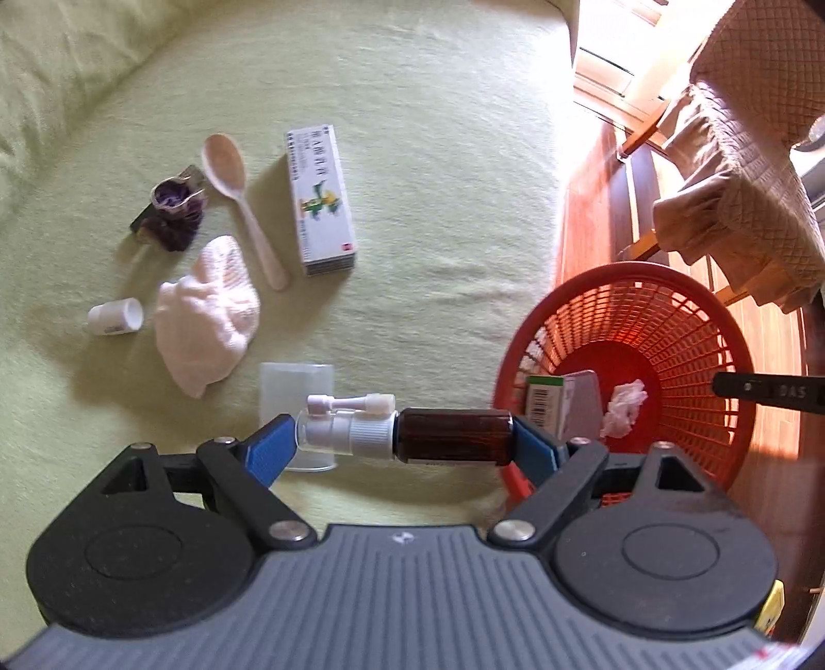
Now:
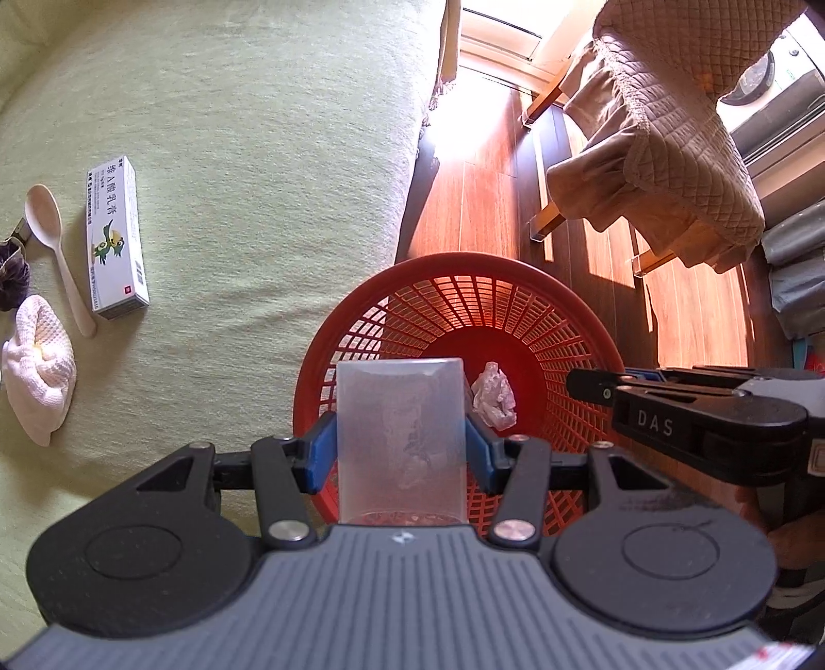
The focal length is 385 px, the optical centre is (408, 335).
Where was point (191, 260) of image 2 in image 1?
[398, 233]
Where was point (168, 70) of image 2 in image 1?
[345, 58]
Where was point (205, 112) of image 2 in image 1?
[395, 104]
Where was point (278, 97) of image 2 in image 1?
[461, 105]
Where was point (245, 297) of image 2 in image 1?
[451, 274]
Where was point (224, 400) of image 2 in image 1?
[426, 364]
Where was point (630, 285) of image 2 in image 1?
hidden
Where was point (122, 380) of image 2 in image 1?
[316, 336]
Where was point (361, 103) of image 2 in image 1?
[530, 124]
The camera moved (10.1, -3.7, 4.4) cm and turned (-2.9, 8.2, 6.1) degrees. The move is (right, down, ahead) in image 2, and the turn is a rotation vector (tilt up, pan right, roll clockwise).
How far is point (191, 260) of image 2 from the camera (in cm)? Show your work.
Match in image 1: (398, 233)
Lens distortion: too large to triangulate
Depth by eye: about 24.9 cm
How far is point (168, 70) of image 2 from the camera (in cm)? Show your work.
Match in image 1: (345, 58)
Lens distortion: too large to triangulate
Depth by eye: about 27.0 cm
